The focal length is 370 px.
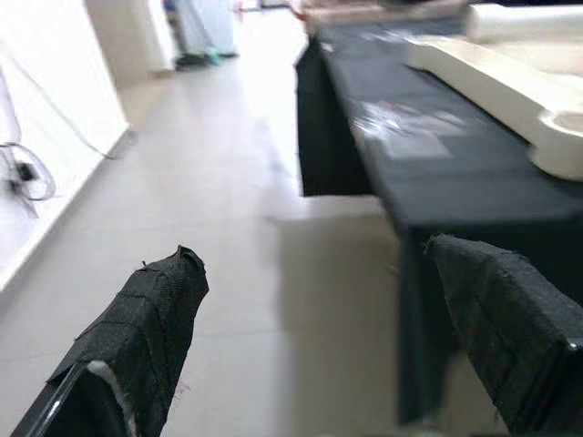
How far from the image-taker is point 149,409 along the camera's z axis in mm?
71

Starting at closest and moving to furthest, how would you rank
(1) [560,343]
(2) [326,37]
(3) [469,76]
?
1. (1) [560,343]
2. (3) [469,76]
3. (2) [326,37]

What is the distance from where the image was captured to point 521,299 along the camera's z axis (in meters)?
0.070

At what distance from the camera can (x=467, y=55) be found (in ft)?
1.616

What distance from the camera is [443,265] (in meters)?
0.099

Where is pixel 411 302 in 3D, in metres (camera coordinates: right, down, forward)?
(0.073, 0.053, 0.234)

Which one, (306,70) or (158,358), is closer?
(158,358)

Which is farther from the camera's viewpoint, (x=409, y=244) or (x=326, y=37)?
(x=326, y=37)

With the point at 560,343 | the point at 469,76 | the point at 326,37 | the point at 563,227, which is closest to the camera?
the point at 560,343

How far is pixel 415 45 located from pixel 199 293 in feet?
1.808

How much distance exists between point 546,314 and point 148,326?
72 mm

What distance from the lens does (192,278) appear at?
9.4cm

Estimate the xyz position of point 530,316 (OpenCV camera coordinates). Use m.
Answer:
(0.043, 0.018, 0.067)

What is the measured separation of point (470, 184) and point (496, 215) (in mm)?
43

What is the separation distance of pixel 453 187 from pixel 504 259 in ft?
0.679

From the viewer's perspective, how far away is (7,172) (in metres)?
1.220

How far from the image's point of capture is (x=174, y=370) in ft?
0.266

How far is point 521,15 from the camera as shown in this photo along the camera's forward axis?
49.5cm

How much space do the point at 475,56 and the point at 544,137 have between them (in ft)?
0.869

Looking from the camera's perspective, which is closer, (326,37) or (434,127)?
(434,127)

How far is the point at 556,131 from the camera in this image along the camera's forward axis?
262mm

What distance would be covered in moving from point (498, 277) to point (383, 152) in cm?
27.3

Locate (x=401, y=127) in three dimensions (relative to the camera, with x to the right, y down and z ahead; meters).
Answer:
(0.106, -0.091, 0.372)
